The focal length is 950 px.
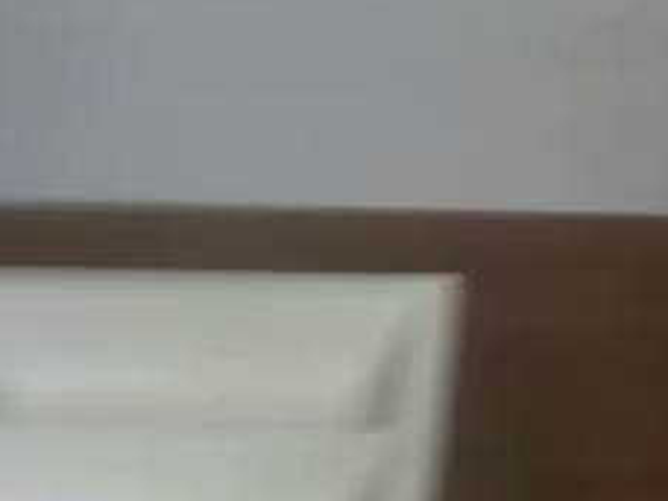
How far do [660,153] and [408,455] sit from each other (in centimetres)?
34.1

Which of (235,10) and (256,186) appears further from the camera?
(256,186)

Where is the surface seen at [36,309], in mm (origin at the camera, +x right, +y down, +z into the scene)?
(-141, 28, 513)

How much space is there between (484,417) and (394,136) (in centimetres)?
24.2

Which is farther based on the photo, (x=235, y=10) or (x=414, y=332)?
(x=235, y=10)

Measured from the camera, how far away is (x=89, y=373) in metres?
0.521

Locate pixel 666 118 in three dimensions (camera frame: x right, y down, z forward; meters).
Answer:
(0.221, -0.088, 0.604)

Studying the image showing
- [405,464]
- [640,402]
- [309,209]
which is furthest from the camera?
[309,209]

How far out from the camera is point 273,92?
0.649m

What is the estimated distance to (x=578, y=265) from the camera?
1.927 ft

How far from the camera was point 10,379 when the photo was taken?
0.527 metres

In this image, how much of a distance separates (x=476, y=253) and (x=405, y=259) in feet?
0.148

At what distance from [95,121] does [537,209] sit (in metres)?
0.303

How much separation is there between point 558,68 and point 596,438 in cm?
26.3

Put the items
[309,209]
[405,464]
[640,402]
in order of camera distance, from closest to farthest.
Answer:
[405,464]
[640,402]
[309,209]

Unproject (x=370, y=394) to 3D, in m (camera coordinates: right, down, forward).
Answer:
(0.021, 0.072, 0.486)

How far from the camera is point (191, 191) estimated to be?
2.272 feet

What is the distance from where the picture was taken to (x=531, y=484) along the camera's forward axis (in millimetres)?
424

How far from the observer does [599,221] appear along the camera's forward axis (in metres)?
0.632

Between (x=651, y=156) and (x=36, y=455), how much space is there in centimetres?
41.3

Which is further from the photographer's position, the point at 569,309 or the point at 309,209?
the point at 309,209

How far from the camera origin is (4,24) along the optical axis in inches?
26.04

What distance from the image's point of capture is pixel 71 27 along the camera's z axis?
654mm
